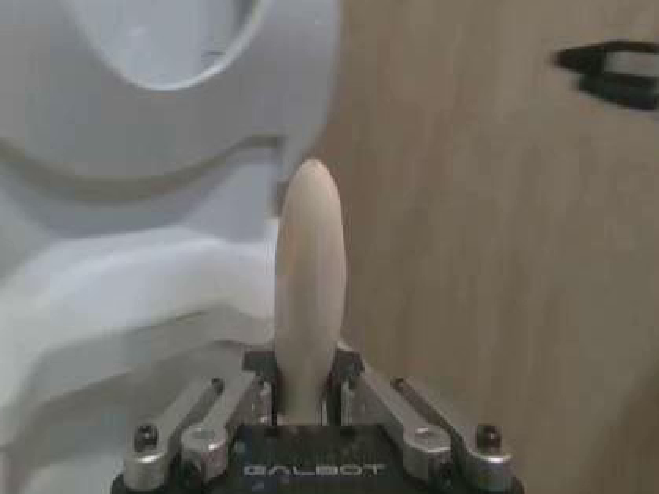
**Question:** Quick one: depth of pixel <164, 143>? Use a full sentence.
**Answer:** The image puts pixel <164, 143> at a depth of 40.3 centimeters.

**Question:** Pixel <11, 463> and pixel <266, 57>: how much farther off is the second one? Use a full sentence.
**Answer:** The extra depth of pixel <266, 57> over pixel <11, 463> is 10.3 centimeters.

**Question:** What distance separates pixel <197, 14> from the camera? Use a full sentence.
**Answer:** The range from the camera to pixel <197, 14> is 44.7 centimeters.

**Question:** Roughly how far is pixel <208, 117> from pixel <164, 143> in the actual scene? Use a full sentence.
**Answer:** From pixel <208, 117> to pixel <164, 143> it is 4.2 centimeters.

